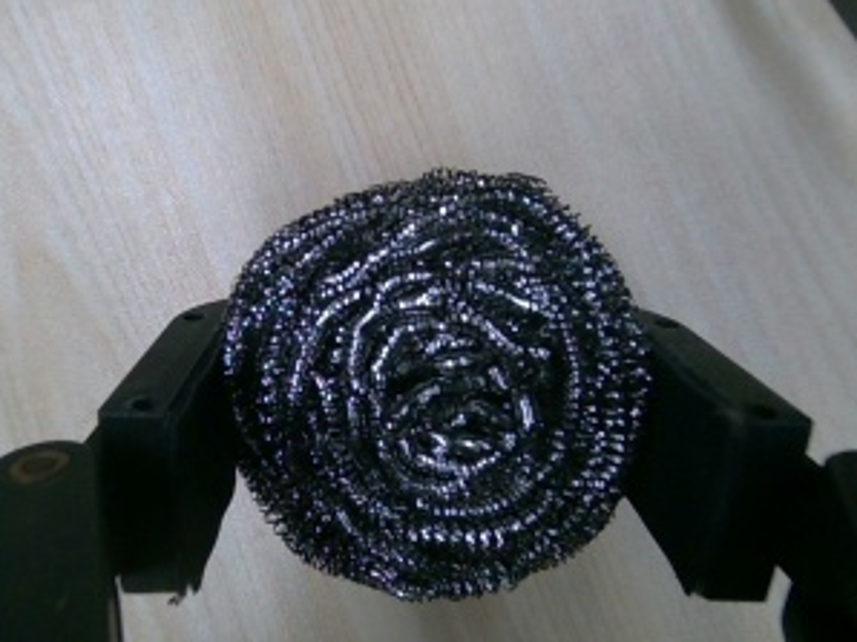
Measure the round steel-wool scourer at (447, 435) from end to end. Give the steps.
Real span ≈ 4.6 cm
Edge pixels: (408, 181), (472, 593)
Span in pixels = √((472 - 408)² + (593 - 181)²) = 417 px
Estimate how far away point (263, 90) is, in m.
0.130
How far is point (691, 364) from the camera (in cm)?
7.3
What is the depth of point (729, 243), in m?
0.123
